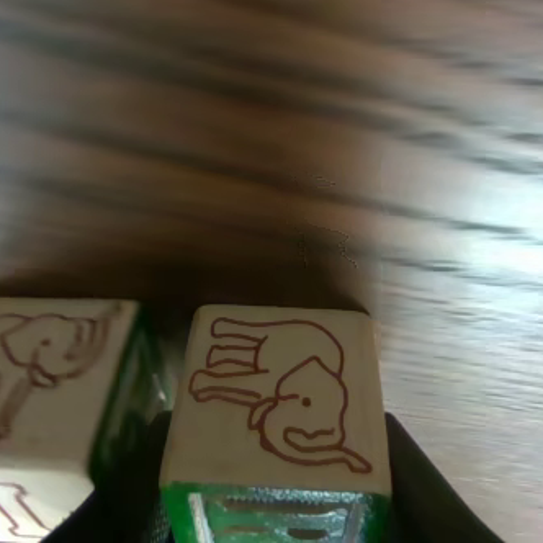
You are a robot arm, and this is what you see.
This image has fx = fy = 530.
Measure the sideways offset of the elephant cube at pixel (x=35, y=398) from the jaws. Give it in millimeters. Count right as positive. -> -33
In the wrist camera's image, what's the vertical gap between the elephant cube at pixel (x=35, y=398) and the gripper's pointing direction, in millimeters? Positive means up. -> +21
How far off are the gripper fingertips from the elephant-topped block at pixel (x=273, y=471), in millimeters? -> 32
